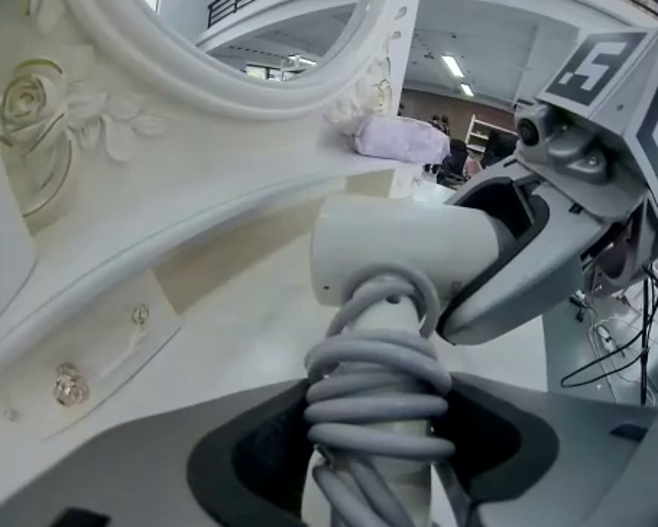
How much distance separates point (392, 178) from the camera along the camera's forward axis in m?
0.369

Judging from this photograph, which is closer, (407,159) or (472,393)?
(472,393)

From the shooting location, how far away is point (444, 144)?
305 mm

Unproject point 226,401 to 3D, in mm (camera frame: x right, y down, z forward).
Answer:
(-43, 54, 77)

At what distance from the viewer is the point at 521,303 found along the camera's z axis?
68 mm

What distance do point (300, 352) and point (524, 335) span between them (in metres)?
0.228

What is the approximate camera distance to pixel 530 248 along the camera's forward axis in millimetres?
71

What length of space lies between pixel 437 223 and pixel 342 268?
0.058 meters

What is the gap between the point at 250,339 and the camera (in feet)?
0.550

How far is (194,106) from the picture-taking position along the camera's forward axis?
0.177 m

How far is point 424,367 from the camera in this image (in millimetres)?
77

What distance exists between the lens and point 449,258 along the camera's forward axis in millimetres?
103

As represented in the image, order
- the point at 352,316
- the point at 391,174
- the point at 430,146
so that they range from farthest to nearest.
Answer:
the point at 391,174 > the point at 430,146 > the point at 352,316

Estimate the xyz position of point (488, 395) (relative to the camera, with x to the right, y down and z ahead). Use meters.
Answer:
(0.060, 0.053, 0.063)

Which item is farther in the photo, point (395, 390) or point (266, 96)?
point (266, 96)

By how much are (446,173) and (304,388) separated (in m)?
3.364

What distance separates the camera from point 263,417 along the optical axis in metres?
0.070

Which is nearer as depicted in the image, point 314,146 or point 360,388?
point 360,388

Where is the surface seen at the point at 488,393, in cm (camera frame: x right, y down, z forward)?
(6.1, 5.3, 6.5)

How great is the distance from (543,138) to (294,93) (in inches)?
11.17

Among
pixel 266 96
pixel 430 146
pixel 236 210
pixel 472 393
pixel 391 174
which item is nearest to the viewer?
pixel 472 393

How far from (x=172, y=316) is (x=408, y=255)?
17.7 centimetres

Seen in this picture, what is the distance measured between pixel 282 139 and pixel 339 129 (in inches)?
4.93
